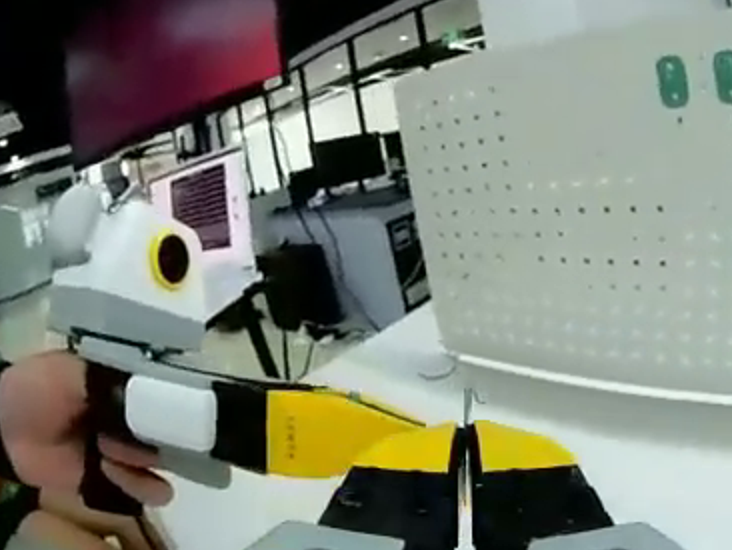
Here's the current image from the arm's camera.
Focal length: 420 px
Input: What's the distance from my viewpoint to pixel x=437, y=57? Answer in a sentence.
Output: Its depth is about 364.9 cm.
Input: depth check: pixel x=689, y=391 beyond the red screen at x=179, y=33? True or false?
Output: False
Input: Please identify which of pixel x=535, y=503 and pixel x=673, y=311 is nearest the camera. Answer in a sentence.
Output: Pixel x=535, y=503 is closer to the camera.
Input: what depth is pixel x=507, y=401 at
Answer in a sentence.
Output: Its depth is about 44.4 cm.
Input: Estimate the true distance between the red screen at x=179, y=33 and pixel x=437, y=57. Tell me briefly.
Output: Close to 363.0 cm.
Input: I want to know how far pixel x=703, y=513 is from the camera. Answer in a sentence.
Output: It's about 20.8 cm away.
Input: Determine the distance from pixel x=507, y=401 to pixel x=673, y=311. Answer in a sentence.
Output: I'd say 20.8 cm.
